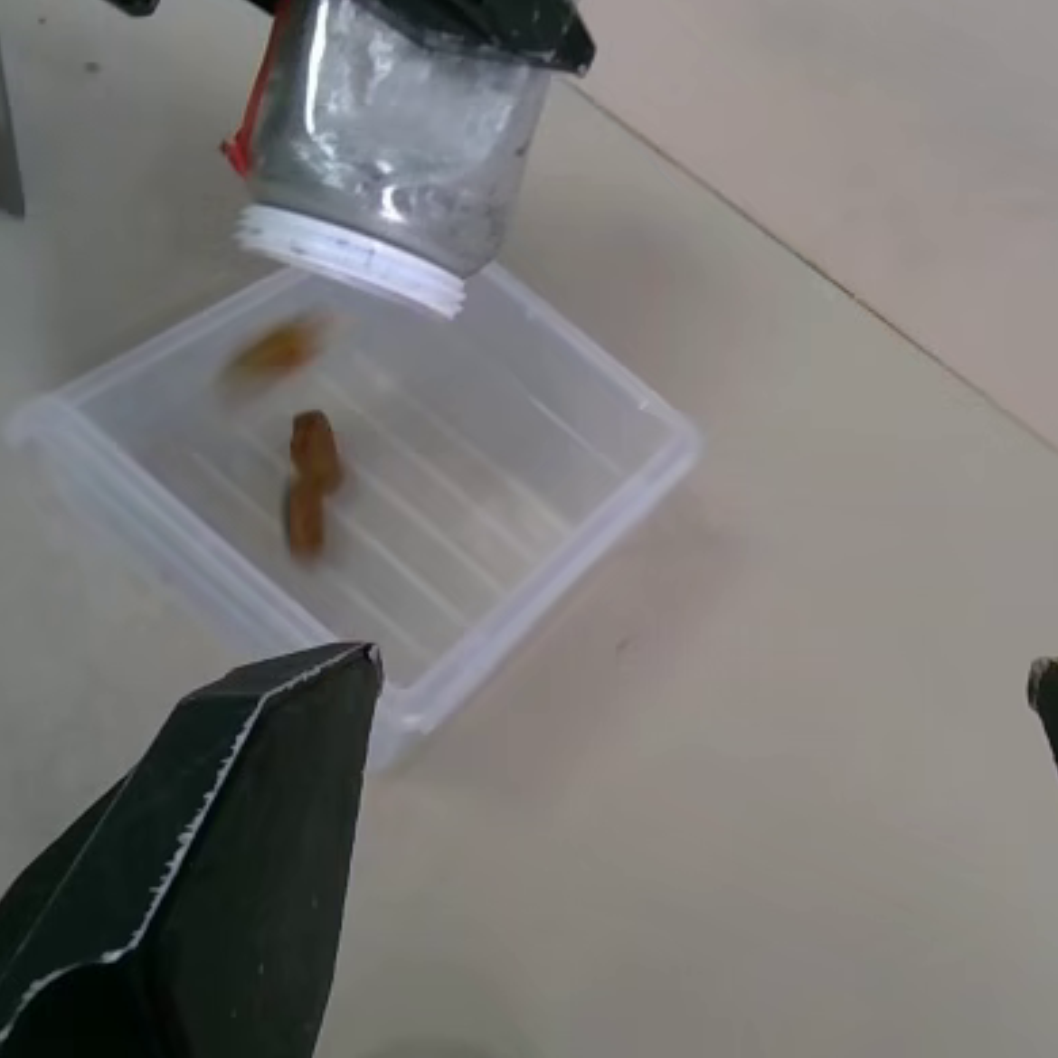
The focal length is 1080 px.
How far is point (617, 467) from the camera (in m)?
0.290
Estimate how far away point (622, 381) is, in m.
0.292
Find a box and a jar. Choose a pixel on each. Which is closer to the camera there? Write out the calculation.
Box: pixel (584, 519), depth ≈ 27.3 cm
Jar: pixel (389, 118), depth ≈ 18.6 cm
Comparison: 18.6 < 27.3
Closer to the camera: jar
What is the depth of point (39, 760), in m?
0.206
